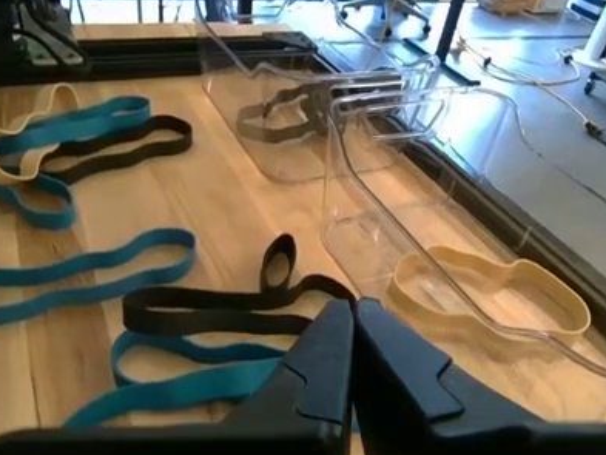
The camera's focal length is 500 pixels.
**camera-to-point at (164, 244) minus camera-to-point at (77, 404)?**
10.3cm

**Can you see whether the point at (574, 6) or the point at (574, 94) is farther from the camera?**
the point at (574, 6)

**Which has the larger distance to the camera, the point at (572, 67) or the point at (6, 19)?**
the point at (572, 67)

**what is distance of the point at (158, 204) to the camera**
40.4cm

